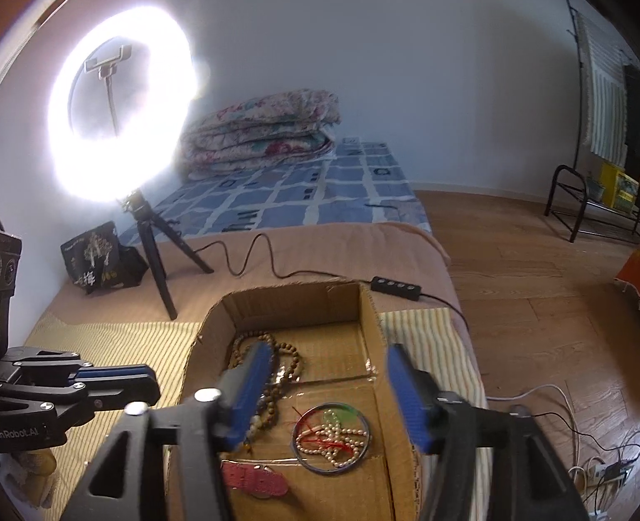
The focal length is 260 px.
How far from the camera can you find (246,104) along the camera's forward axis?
89.8 centimetres

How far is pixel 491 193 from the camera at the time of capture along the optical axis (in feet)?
4.608

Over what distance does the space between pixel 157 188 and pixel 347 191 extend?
846 mm

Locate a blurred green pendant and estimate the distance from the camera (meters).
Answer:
(344, 414), 0.203 meters

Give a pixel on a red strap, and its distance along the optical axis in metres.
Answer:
(257, 481), 0.119 metres

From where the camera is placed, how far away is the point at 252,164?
3.425 feet

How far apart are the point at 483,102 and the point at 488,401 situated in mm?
1548

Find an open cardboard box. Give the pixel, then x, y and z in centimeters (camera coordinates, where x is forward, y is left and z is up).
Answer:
(290, 291), at (27.4, 3.2, -3.4)

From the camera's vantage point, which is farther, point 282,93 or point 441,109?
point 441,109

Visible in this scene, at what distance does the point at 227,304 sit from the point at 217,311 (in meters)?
0.015

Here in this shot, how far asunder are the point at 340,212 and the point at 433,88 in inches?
46.80

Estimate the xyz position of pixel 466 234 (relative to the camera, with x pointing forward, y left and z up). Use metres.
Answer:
(1.039, -0.668, 0.127)

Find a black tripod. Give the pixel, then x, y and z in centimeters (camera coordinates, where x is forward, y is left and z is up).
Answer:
(151, 250), at (32.9, 25.5, 1.9)

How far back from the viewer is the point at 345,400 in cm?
21.6

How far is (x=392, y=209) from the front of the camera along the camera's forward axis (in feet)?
1.890

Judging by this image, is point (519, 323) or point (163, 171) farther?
point (163, 171)

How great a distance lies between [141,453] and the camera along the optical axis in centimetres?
4.2

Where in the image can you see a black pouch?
[103,260]

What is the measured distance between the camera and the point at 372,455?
167mm

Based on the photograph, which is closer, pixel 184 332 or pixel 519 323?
pixel 184 332

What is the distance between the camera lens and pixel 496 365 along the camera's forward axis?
0.516 meters

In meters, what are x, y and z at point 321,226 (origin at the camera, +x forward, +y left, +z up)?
(0.509, -0.002, 0.067)
